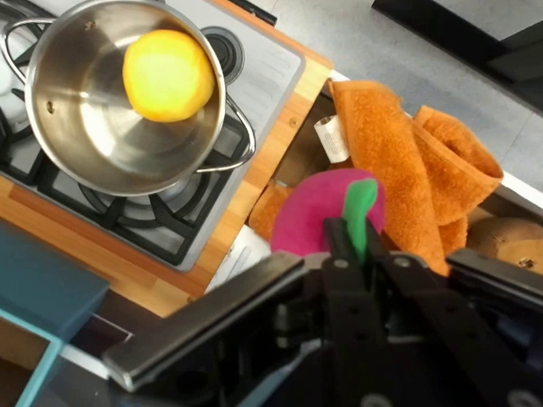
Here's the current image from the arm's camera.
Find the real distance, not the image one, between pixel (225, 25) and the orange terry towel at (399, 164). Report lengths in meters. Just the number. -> 0.179
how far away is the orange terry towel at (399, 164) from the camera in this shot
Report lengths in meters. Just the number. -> 0.328
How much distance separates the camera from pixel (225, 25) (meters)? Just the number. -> 0.336
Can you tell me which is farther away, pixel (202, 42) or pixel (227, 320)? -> pixel (202, 42)
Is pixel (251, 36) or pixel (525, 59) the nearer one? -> pixel (251, 36)
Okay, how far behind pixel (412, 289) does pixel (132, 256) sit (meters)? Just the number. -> 0.264
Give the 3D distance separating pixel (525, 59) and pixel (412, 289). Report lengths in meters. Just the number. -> 0.866
